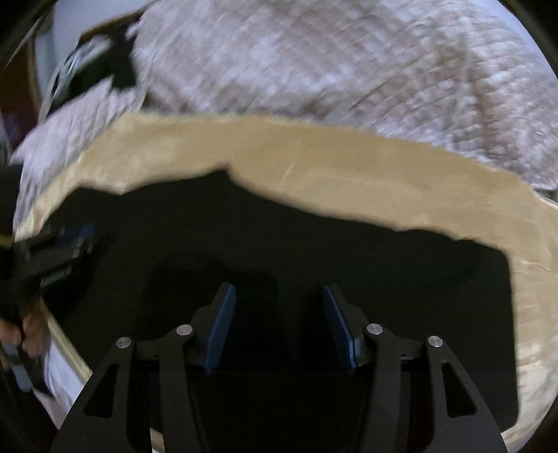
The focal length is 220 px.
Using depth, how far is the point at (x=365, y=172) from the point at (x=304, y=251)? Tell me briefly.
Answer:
I get 14.8cm.
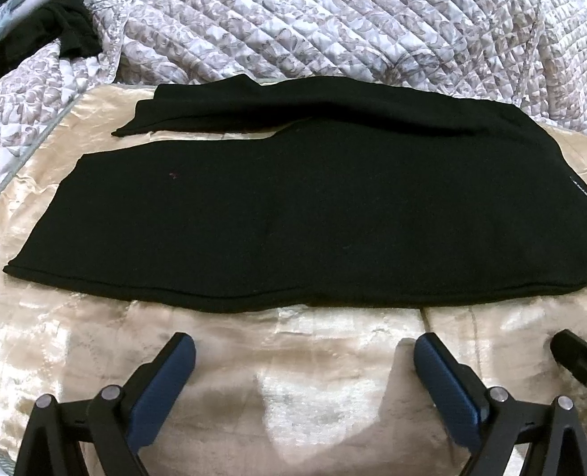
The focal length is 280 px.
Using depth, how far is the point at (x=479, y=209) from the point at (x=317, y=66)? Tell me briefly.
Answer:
I get 33.5cm.
